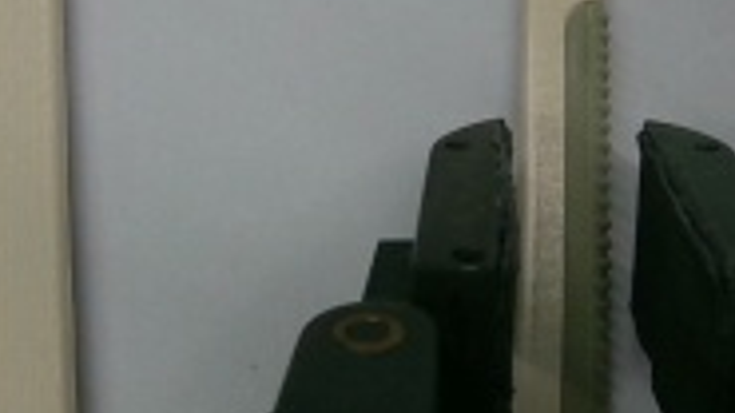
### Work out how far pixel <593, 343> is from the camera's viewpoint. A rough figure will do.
89 millimeters

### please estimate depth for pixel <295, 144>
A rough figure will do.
100 millimeters

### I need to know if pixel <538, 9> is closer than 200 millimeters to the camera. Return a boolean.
true

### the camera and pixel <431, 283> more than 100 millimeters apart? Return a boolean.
false

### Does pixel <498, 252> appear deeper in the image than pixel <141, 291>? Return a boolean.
false

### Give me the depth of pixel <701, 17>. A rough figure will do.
94 millimeters

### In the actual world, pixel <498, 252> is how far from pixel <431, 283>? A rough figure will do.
7 millimeters

